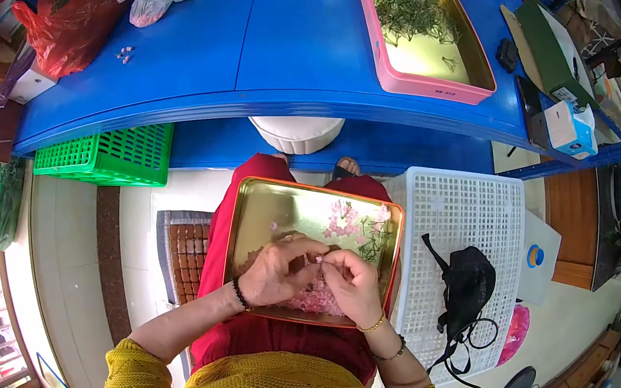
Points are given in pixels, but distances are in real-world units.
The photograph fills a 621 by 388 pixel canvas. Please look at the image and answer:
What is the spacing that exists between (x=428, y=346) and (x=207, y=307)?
0.610m

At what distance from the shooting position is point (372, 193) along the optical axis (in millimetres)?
477

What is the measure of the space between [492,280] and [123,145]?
1077 millimetres

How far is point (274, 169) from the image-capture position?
0.438 metres

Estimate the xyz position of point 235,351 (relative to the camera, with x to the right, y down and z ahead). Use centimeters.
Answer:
(-10.6, 22.5, 28.9)

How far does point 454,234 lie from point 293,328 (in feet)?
1.573

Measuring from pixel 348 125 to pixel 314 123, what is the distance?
0.237 metres

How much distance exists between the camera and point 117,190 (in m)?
0.940

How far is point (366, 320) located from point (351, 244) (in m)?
0.132

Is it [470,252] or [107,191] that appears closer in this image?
[470,252]

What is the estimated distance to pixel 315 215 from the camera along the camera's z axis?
0.382 m

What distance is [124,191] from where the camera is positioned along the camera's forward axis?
0.952 metres

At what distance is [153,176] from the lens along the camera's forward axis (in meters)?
0.770

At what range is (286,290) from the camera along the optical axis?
278 mm

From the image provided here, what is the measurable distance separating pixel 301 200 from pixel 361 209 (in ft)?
0.314

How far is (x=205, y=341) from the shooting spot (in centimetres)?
34.6

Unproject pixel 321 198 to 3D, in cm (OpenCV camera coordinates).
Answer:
(1.7, 0.8, 38.3)

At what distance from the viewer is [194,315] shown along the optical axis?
0.824ft

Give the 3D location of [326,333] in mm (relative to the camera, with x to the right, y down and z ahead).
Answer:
(26, 218, 342)

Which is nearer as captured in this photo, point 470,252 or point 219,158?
point 470,252
